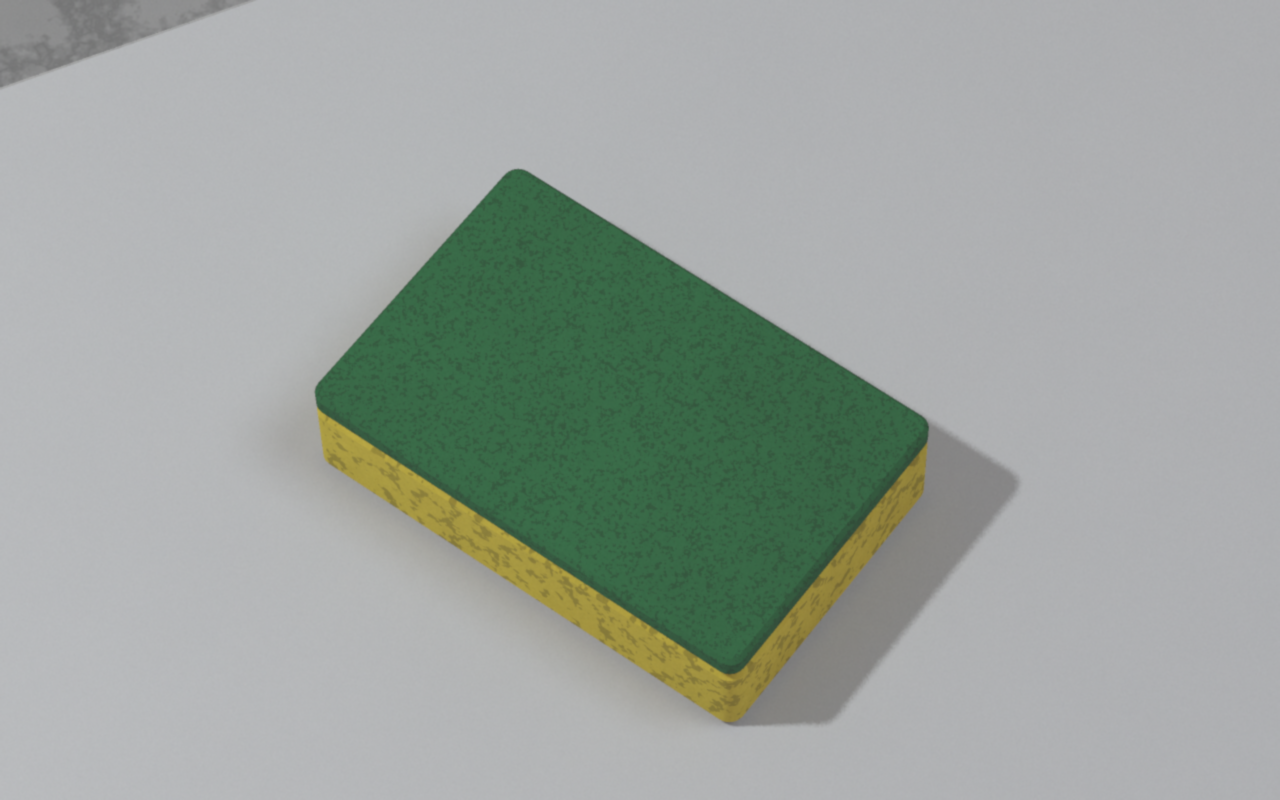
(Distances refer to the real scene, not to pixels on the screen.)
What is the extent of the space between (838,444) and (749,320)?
36 mm

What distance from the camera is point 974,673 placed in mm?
994

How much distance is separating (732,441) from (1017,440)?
0.07 meters

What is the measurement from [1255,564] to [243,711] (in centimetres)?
21.7

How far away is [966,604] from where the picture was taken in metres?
1.00

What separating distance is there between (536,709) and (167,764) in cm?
7.8

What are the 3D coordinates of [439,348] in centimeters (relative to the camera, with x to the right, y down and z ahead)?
(-4.3, -1.1, 100.2)

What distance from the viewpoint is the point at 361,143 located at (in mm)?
1064

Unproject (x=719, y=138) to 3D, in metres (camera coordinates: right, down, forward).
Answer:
(0.018, -0.059, 1.063)

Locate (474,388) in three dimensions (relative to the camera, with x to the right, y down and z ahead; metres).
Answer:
(-0.035, -0.002, 0.997)

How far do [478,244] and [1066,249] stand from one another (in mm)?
133

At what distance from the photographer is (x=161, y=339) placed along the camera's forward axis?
1.04 metres

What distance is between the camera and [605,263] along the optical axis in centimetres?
101.3

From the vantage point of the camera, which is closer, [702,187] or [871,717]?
[871,717]

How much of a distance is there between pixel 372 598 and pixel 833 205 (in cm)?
14.0

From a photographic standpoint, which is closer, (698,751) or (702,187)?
(698,751)

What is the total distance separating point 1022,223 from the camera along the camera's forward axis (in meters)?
1.05

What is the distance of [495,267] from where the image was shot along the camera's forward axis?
1.01 m

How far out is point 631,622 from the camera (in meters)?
0.98

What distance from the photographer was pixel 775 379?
998mm
